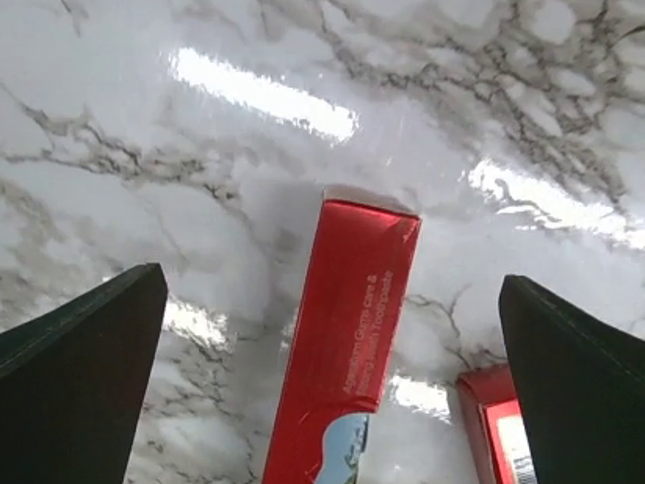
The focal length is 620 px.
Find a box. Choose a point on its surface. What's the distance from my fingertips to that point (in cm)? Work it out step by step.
Where the fingertips would meet: at (326, 291), depth ≈ 14.9 cm
Box: at (368, 234), depth ≈ 24.1 cm
Forward = object depth − fingertip depth = 24.1 − 14.9 = 9.2 cm
Right of the fingertips ≈ 1.2 cm
Down from the fingertips ≈ -1.1 cm
Distance = √(forward² + right² + down²) = √(9.2² + 1.2² + (-1.1)²) = 9.3 cm
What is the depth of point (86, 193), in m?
0.279
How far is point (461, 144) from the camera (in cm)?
29.4
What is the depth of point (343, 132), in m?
0.288
